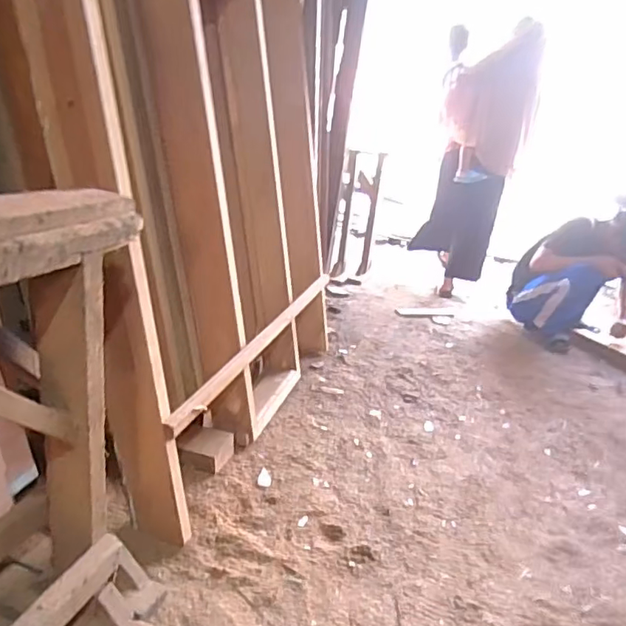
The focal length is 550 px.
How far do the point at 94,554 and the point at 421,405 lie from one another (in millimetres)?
1432

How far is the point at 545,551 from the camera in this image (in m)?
1.381

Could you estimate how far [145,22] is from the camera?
49.45 inches

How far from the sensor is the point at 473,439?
6.261ft

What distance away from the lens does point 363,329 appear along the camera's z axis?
2701 millimetres

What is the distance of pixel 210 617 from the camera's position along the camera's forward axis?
3.300 ft

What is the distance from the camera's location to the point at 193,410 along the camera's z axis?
114.4 centimetres

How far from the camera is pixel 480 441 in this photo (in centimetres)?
190.5

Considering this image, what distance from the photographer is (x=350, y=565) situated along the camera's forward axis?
123.8cm

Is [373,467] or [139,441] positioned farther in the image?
[373,467]

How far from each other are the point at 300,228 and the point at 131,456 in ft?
3.960

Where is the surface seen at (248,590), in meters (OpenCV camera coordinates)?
(-0.138, 0.593, 1.108)

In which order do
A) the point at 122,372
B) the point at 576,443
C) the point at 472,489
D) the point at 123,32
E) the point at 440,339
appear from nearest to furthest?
the point at 122,372, the point at 123,32, the point at 472,489, the point at 576,443, the point at 440,339

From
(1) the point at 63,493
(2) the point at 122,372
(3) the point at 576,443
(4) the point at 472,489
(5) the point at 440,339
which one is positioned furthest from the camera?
(5) the point at 440,339

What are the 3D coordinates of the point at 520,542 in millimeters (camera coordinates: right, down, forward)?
(532, 595, 1410)

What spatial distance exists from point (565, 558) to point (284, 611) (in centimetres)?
73.6

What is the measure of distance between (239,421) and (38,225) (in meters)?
1.042

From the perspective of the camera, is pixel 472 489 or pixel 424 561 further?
pixel 472 489

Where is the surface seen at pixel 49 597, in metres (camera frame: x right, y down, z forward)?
(-0.403, 0.436, 0.769)

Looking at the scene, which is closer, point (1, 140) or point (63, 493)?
point (63, 493)

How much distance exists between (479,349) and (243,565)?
5.940 ft

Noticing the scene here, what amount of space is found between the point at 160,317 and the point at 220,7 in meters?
0.849

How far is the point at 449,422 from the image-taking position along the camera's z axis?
199.0 centimetres
